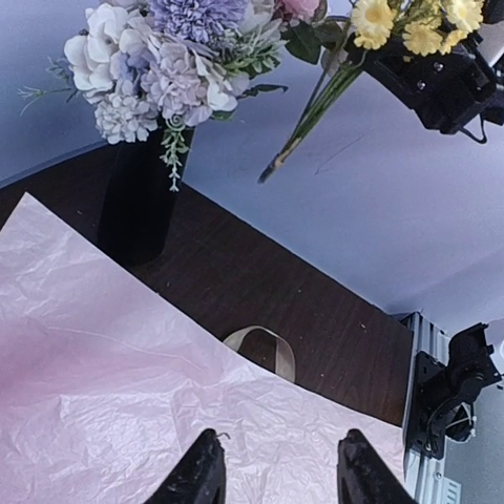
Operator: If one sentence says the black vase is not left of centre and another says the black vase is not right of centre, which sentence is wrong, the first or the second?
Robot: the first
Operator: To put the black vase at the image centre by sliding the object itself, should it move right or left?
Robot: right
